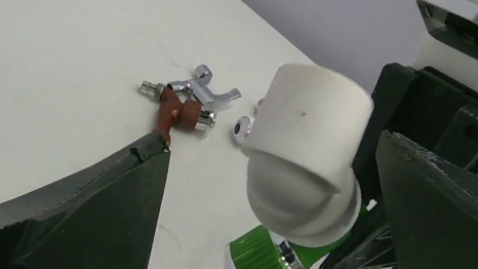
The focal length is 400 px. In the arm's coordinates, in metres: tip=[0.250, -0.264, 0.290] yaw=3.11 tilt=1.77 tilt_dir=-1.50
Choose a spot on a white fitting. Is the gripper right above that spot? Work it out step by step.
White fitting: at (303, 140)
Spot straight below the gripper: (272, 142)
Offset right in the picture ≈ 0.002 m
Offset up in the picture ≈ -0.013 m
Picture right, in the arm's axes = (cos(yaw), sin(yaw)) = (cos(3.11), sin(3.11)) = (-1.000, 0.032)
Picture up, in the arm's axes = (-sin(yaw), cos(yaw)) = (-0.032, -1.000)
Move = offset right × picture right + offset up × picture up = 0.002 × (-1.000, 0.032) + (-0.013) × (-0.032, -1.000) = (-0.002, 0.013) m
Target = tip + move = (0.250, -0.264) + (-0.002, 0.013) = (0.248, -0.251) m
Distance to move = √((-0.002)² + 0.013²) = 0.013 m
Lined up (within 0.02 m)? 0.013 < 0.02, so yes
